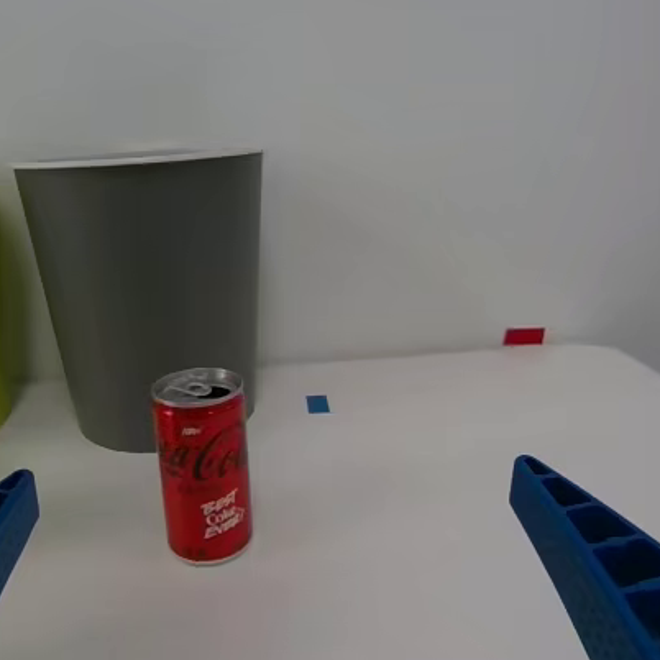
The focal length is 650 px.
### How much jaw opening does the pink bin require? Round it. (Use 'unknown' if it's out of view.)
unknown

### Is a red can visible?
yes

